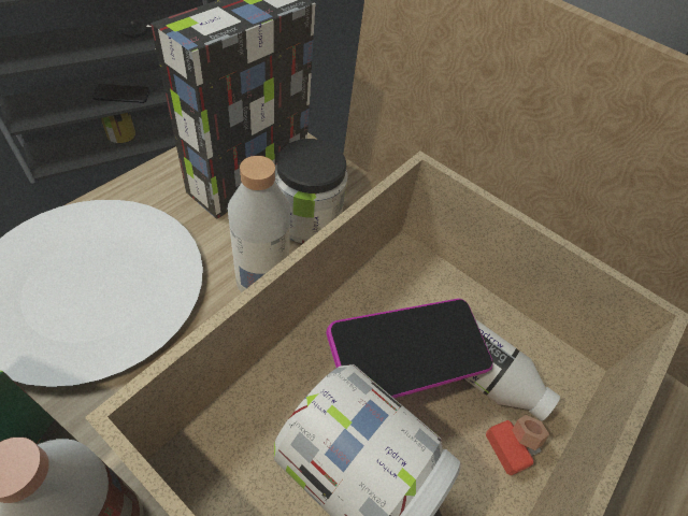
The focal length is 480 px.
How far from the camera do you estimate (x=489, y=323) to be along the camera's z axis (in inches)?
21.49

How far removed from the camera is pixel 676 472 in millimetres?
469

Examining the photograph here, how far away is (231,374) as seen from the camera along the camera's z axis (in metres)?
0.46

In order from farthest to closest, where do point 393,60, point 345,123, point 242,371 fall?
point 345,123
point 393,60
point 242,371

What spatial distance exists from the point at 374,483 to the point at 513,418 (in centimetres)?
24.4

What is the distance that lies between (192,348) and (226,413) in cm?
11.6

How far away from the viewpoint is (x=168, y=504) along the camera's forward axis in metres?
0.30

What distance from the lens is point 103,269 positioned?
53.3 centimetres

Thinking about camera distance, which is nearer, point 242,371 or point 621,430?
point 621,430

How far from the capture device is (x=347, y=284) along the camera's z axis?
55.7cm

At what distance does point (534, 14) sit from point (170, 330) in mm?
613

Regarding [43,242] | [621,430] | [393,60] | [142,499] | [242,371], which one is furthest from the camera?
[393,60]

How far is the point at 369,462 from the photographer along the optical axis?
0.963 ft

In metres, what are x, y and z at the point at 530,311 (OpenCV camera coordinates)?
(0.211, 0.060, 0.548)

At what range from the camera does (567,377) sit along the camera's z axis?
514 mm

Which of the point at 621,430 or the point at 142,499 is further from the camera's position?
the point at 142,499

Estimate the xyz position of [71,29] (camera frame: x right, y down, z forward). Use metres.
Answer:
(-0.759, -0.636, 1.349)

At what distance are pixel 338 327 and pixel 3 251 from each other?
15.13 inches

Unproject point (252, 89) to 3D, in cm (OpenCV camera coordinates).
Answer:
(-9.6, -17.6, 50.8)

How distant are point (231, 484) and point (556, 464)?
0.30 metres

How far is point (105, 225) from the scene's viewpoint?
0.56m

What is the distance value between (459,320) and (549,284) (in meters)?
0.12
